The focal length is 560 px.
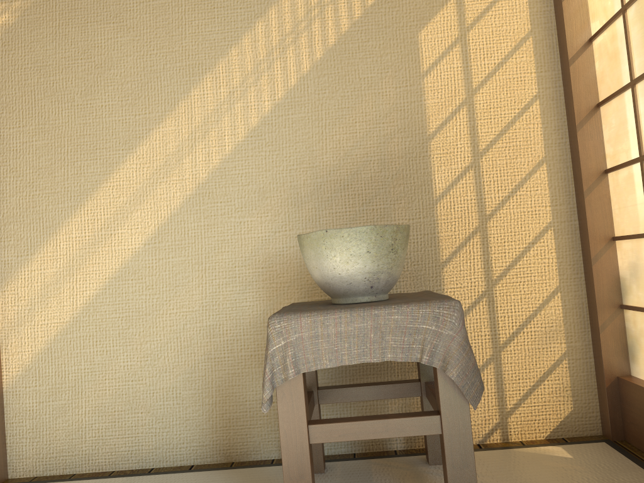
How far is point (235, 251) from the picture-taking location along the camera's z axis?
2.20 meters

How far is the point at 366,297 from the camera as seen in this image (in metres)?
1.68

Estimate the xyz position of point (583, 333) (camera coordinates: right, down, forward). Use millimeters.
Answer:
(992, 350, 2118)

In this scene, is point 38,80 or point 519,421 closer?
point 519,421

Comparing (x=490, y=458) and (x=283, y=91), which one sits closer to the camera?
(x=490, y=458)

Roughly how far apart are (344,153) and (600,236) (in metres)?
1.00

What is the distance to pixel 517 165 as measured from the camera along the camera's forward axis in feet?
7.09

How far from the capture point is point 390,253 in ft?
5.37

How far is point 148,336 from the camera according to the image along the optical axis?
7.24 feet

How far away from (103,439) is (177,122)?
1.29 m

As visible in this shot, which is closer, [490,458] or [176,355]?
[490,458]

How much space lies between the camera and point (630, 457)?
1827mm

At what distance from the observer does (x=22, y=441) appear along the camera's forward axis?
2214mm

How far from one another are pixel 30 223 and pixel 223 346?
3.05 ft

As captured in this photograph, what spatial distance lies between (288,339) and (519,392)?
3.56 ft

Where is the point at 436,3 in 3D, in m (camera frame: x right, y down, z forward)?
(0.45, -0.94, 2.21)

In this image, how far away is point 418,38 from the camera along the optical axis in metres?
2.20

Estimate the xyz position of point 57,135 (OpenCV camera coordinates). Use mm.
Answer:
(-1073, -430, 2263)

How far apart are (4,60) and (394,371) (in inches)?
79.5

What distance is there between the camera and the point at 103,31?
89.5 inches

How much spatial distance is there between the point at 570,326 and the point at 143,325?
1.65 meters

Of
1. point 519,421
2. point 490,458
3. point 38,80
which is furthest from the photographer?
point 38,80

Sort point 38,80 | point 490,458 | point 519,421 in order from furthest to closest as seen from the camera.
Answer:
1. point 38,80
2. point 519,421
3. point 490,458
